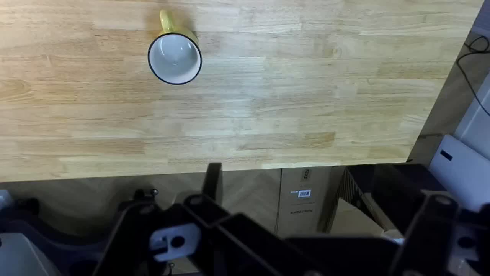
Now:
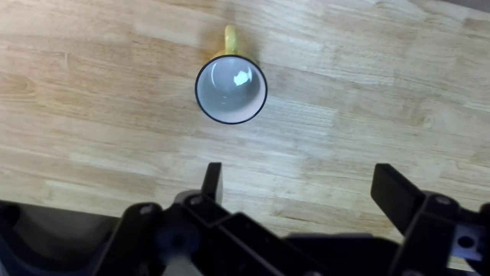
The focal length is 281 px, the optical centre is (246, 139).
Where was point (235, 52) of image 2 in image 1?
[170, 30]
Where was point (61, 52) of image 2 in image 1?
[43, 55]
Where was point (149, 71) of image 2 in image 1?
[113, 56]
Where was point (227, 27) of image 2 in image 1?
[161, 11]
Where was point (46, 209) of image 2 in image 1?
[61, 197]
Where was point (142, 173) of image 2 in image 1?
[130, 137]
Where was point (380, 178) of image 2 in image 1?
on the gripper
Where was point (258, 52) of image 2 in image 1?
[193, 24]
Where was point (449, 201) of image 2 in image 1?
on the gripper
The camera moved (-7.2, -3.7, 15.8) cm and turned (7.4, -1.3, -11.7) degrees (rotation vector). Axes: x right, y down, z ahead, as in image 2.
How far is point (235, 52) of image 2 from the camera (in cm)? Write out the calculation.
Same point in image 1: (170, 30)
Lens distortion: small
With the camera's turn undone = (170, 30) rotated by (-7.4, 1.3, 11.7) degrees = (199, 59)
Parallax in x = 199 - 235 = -36 px
Pixels from centre = 199 - 246 = -47 px
Depth = (focal length * move right - pixels from centre * move ahead) / parallax = (281 * (-7.2) - (-47) * 15.8) / (-36) = (-2023.2 - (-742.6)) / (-36) = -1280.6 / (-36) = 35.6 cm
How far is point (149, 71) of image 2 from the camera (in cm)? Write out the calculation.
Same point in image 1: (113, 56)
Lens distortion: small
With the camera's turn undone = (113, 56) rotated by (-7.4, 1.3, 11.7) degrees = (140, 71)
Parallax in x = 140 - 149 = -9 px, too small to triangulate
Estimated depth ~ 44.3 cm
